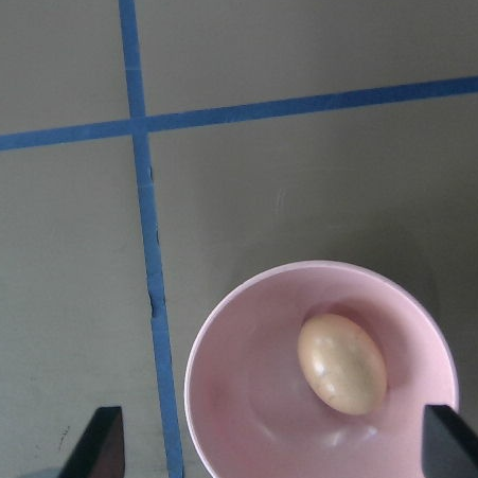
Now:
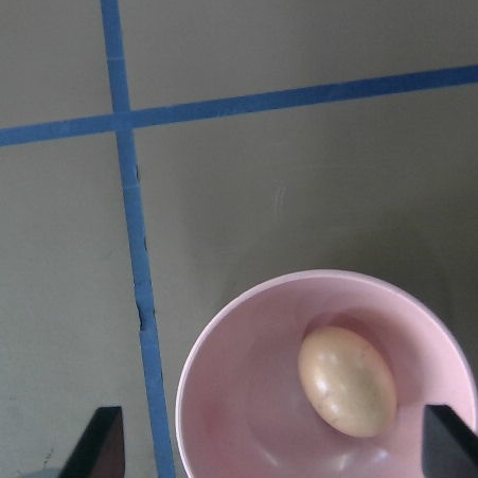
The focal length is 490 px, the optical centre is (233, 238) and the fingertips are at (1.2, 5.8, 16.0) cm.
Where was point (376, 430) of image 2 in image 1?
[368, 408]
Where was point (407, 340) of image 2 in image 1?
[397, 328]
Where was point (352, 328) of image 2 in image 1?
[347, 315]
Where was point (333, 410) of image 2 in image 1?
[329, 389]
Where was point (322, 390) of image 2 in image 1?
[319, 371]
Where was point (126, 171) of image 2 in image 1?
[141, 171]
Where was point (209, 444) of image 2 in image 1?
[214, 422]
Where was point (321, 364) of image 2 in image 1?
[319, 347]
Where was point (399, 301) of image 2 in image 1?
[390, 292]
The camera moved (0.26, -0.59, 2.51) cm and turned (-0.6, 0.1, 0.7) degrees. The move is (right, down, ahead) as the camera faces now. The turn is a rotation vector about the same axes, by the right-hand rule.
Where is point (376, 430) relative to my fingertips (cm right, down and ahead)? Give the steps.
Match in image 1: (368, 408)
Lens distortion: small
Corrected for the turn = (368, 408) rotated by (0.6, -0.1, -0.7) degrees = (369, 401)
Parallax in y = 401 − 430 = -29 px
Pixels from centre = 401 − 238 = 163 px
Depth = (focal length × move down − pixels from centre × move ahead) / parallax = (490 × (-0.59) − 163 × 2.51) / (-29) = (-289.1 − 409.13) / (-29) = -698.23 / (-29) = 24.1 cm
Right of the camera = (x − centre x) × depth / focal length = (376 − 233) × 24.1 / 490 = 7.0 cm
Down from the camera = (y − centre y) × depth / focal length = (430 − 238) × 24.1 / 490 = 9.4 cm
Offset = (right, down, depth) − fingertips = (7.0, 9.4, 24.1) − (1.2, 5.8, 16.0) = (5.8, 3.6, 8.1) cm
Is that point where the fingertips would close? no
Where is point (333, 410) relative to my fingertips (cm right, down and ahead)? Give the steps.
Match in image 1: (329, 389)
Lens distortion: small
Corrected for the turn = (329, 389) rotated by (0.6, -0.1, -0.7) degrees = (330, 382)
Parallax in y = 382 − 410 = -28 px
Pixels from centre = 382 − 238 = 144 px
Depth = (focal length × move down − pixels from centre × move ahead) / parallax = (490 × (-0.59) − 144 × 2.51) / (-28) = (-289.1 − 361.44) / (-28) = -650.54 / (-28) = 23.2 cm
Right of the camera = (x − centre x) × depth / focal length = (333 − 233) × 23.2 / 490 = 4.7 cm
Down from the camera = (y − centre y) × depth / focal length = (410 − 238) × 23.2 / 490 = 8.1 cm
Offset = (right, down, depth) − fingertips = (4.7, 8.1, 23.2) − (1.2, 5.8, 16.0) = (3.5, 2.3, 7.2) cm
Is that point where the fingertips would close? no
